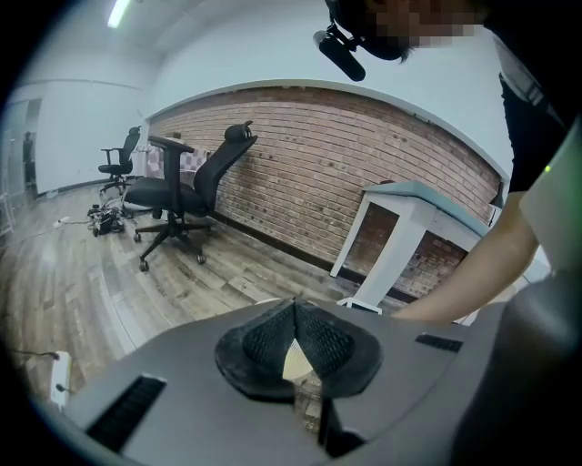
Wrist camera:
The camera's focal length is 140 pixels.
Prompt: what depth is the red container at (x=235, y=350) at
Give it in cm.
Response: not in this picture

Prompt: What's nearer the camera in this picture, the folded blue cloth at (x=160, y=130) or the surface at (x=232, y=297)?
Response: not visible

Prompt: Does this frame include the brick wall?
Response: yep

